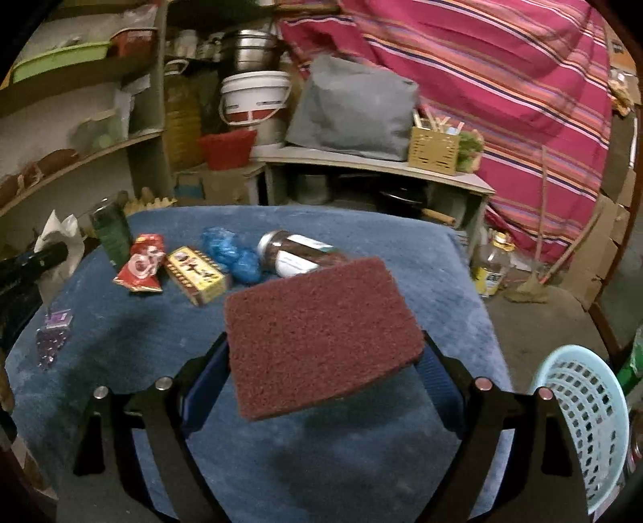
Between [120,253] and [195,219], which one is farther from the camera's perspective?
[195,219]

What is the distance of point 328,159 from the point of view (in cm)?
72.0

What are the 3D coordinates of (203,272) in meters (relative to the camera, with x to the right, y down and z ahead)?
(-0.153, 0.010, 0.293)

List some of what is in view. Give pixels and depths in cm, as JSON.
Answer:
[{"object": "blue-covered counter", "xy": [361, 462], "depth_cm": 13.7}]

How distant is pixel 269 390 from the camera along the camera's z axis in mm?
85

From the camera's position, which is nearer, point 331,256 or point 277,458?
point 277,458

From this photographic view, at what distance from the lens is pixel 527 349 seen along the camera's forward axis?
741mm

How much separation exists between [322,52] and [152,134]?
796 mm

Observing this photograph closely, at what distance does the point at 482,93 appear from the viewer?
0.71m

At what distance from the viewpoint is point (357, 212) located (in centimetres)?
45.8

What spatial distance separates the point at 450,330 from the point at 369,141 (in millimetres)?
686

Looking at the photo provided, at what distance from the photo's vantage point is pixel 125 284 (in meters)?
0.26

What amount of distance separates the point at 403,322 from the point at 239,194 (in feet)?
2.35

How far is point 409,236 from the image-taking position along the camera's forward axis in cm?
39.5

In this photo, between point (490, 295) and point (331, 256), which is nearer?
point (331, 256)

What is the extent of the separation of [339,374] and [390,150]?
2.586 feet

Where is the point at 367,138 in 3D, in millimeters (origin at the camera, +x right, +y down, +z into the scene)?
(146, -413, 729)

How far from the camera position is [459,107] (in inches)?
31.02
